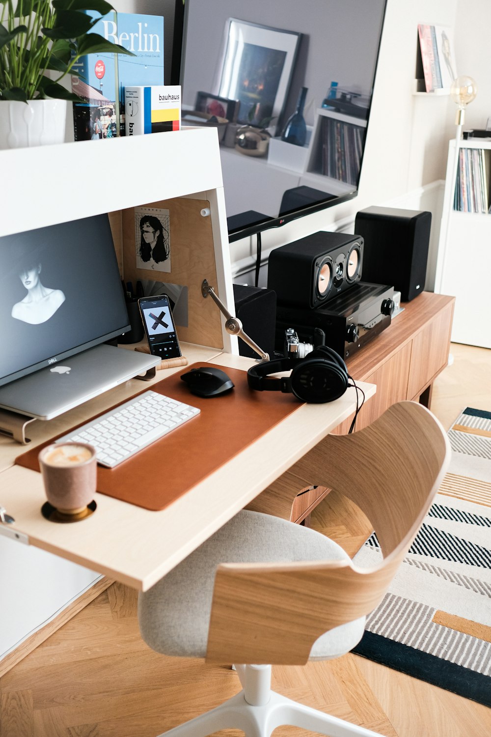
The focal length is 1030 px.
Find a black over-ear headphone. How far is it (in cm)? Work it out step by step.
Pixel: (304, 376)
Edges: (247, 377), (347, 375)
Apparent size = sqrt((347 - 247)^2 + (377 - 375)^2) = 100 px
Physical size: about 19.5 cm
Depth = focal length * physical size / apparent size = 1030 * 19.5 / 100 = 200.8 cm
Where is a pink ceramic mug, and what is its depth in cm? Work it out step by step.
Pixel: (69, 475)
Edges: (66, 443), (73, 514)
Apparent size = sqrt((73 - 66)^2 + (514 - 443)^2) = 71 px
Physical size: about 11.1 cm
Depth = focal length * physical size / apparent size = 1030 * 11.1 / 71 = 161.0 cm
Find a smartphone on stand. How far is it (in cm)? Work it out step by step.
Pixel: (159, 326)
Edges: (151, 297), (169, 357)
Apparent size = sqrt((169 - 151)^2 + (357 - 297)^2) = 63 px
Physical size: about 13.4 cm
Depth = focal length * physical size / apparent size = 1030 * 13.4 / 63 = 219.1 cm
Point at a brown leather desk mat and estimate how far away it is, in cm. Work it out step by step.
Pixel: (190, 440)
Edges: (20, 465), (291, 394)
Apparent size = sqrt((291 - 20)^2 + (465 - 394)^2) = 280 px
Physical size: about 50.3 cm
Depth = focal length * physical size / apparent size = 1030 * 50.3 / 280 = 185.0 cm
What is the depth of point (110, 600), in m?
2.537
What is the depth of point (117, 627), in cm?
243.9
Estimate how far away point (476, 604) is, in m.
2.540
